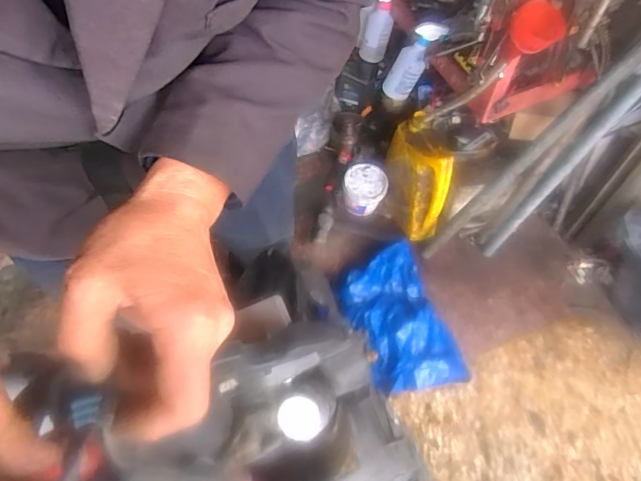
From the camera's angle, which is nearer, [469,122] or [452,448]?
[452,448]

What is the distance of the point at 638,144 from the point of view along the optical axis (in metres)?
1.090

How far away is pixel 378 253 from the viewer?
1263 mm

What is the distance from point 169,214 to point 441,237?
3.649ft

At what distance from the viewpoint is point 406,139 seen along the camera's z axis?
3.769 feet

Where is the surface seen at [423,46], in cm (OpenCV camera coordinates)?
(24.7, -47.1, 108.9)

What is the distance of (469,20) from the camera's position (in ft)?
3.627

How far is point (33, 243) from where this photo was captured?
1.611 feet

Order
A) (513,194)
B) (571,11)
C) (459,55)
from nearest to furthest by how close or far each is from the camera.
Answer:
(571,11), (459,55), (513,194)

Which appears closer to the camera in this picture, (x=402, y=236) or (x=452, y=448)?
(x=452, y=448)

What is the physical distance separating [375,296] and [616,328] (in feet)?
1.969

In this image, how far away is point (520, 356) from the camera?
3.868 ft

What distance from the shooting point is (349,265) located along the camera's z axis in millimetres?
1265

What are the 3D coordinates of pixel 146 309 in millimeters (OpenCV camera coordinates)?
(-84, 32, 224)

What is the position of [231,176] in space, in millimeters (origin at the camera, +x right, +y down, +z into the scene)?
(-53, -39, 270)

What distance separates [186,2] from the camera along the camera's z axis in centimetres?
20.0

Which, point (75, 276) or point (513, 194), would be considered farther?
point (513, 194)

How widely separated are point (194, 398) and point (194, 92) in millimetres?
171

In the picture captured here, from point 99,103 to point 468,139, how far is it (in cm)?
115.5

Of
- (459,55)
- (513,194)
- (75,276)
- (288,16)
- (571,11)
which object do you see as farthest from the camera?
(513,194)

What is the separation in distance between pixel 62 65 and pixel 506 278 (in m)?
1.258

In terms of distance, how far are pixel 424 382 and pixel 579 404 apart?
370mm

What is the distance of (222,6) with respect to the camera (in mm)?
212
